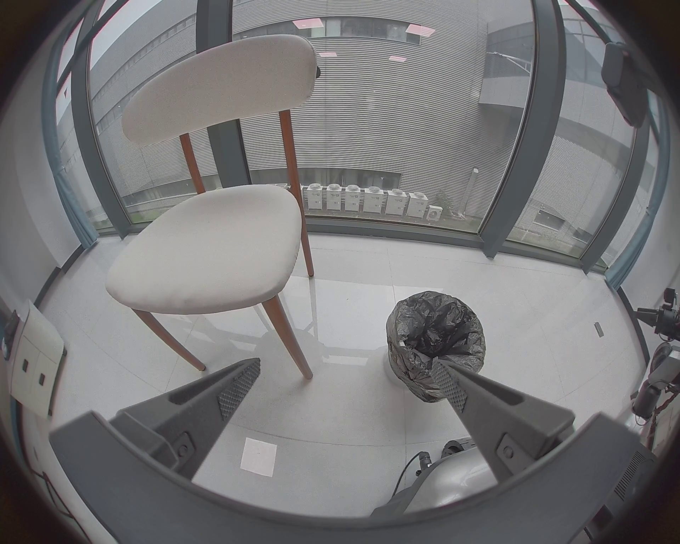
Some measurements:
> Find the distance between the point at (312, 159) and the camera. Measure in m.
~0.760 m
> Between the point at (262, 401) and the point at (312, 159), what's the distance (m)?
~0.956 m
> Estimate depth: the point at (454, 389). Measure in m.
~0.068 m
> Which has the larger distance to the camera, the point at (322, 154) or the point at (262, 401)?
The point at (322, 154)
